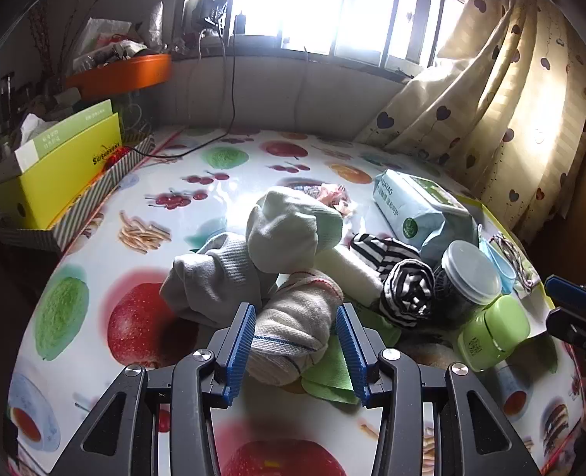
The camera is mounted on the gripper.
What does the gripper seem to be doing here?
It seems to be about to pick up a soft bundle from the pile on the table.

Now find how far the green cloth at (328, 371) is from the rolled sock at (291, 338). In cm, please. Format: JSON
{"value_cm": 4.8}

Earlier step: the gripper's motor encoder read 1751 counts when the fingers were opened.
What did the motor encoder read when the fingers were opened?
1751 counts

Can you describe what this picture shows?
A two-fingered gripper reaches over a pile of bundled socks or cloths on a table with a colourful fruit-patterned cover, with cups, boxes and a curtained window around it.

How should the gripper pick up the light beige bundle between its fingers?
Close gently around its middle and lift slowly so the bundles resting against it don't tumble.

